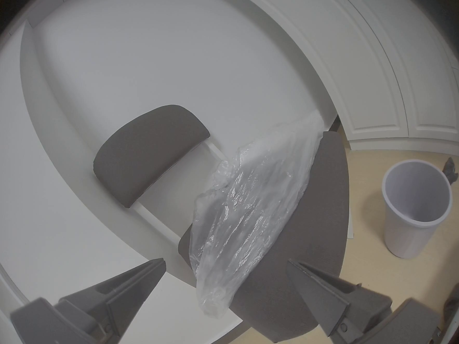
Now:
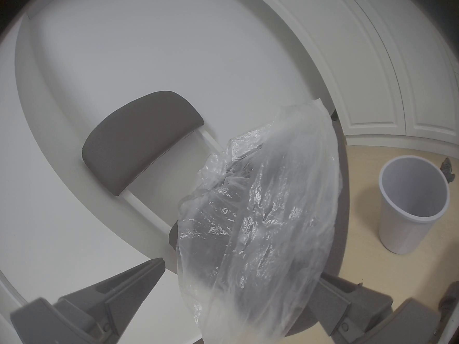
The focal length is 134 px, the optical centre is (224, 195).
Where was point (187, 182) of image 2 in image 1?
[195, 193]
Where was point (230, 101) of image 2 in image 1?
[234, 113]
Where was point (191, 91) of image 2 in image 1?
[197, 104]
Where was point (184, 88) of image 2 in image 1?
[190, 101]
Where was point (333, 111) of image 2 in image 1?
[336, 117]
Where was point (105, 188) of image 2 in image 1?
[117, 201]
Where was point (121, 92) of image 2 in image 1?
[129, 106]
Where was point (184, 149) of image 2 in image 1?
[192, 161]
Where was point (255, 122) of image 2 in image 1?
[260, 132]
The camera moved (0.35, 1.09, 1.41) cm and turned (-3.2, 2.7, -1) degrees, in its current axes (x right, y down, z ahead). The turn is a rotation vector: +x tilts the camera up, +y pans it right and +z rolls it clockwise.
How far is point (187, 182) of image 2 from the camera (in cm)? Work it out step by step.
In image 1: (195, 193)
Lens distortion: small
Corrected for the turn = (195, 193) rotated by (3.2, -2.7, 1) degrees = (188, 185)
Parallax in y = 185 - 182 = 3 px, too small to triangulate
Estimated depth: about 50.8 cm
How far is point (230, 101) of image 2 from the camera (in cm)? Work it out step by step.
In image 1: (234, 113)
Lens distortion: too large to triangulate
Estimated depth: about 52.6 cm
